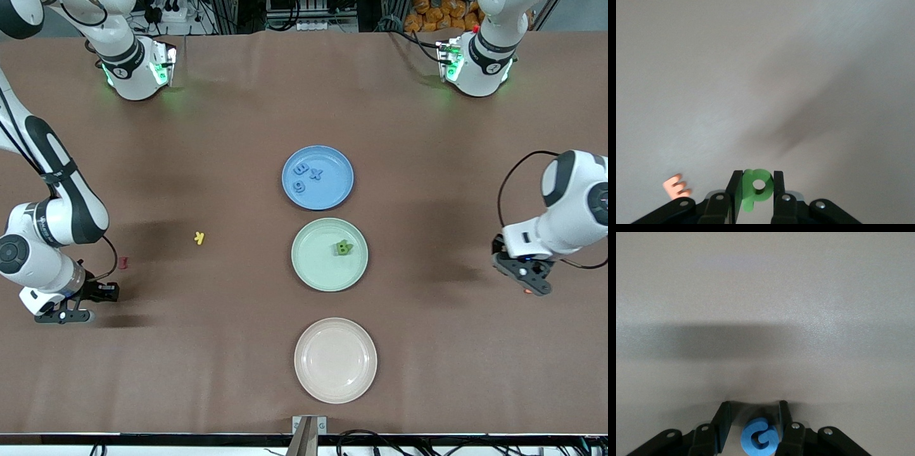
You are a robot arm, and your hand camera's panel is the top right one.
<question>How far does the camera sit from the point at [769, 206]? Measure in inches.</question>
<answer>~9.8 in</answer>
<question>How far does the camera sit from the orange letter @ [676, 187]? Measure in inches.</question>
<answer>~9.6 in</answer>
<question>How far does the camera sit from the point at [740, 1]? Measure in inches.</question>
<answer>~9.2 in</answer>
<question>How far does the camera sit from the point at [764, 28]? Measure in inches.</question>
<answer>~9.2 in</answer>
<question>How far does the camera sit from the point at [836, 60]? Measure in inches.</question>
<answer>~9.2 in</answer>
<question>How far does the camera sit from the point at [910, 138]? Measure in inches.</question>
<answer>~9.4 in</answer>
